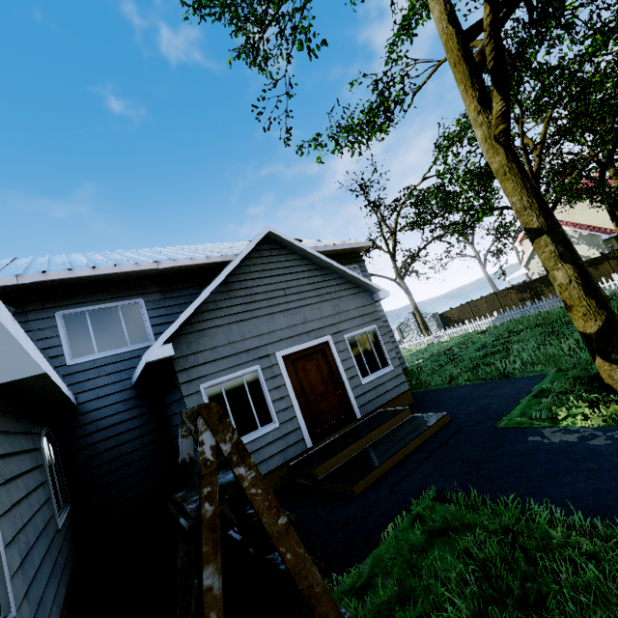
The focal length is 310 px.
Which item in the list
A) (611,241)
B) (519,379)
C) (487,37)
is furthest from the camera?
(611,241)

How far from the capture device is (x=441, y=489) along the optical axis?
4246 mm

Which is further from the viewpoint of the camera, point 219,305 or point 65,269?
point 65,269

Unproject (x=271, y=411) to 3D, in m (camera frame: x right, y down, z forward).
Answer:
(-0.81, 2.24, 6.72)

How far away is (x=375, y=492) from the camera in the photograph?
15.8ft

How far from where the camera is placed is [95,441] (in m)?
7.32

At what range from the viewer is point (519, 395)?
662cm

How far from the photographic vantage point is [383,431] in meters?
6.93

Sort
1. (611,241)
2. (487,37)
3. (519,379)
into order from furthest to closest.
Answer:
(611,241) → (519,379) → (487,37)

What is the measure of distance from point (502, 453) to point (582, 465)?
3.34 feet

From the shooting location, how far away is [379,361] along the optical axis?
8.91 meters

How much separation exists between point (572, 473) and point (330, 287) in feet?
20.7

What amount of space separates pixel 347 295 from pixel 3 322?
7.75 metres

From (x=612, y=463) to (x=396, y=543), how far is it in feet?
8.71

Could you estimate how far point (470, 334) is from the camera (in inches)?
796

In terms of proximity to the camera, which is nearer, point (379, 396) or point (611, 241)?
point (379, 396)

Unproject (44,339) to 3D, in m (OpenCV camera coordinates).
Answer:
(-6.37, 0.73, 7.45)

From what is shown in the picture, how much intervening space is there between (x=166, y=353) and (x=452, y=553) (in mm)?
5109

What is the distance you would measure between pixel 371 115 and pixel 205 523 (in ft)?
31.7

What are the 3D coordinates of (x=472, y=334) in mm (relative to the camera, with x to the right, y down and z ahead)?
(10966, 1714, 20703)

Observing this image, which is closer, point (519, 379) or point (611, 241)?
point (519, 379)

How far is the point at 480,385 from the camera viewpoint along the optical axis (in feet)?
27.6

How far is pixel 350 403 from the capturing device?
26.0 feet
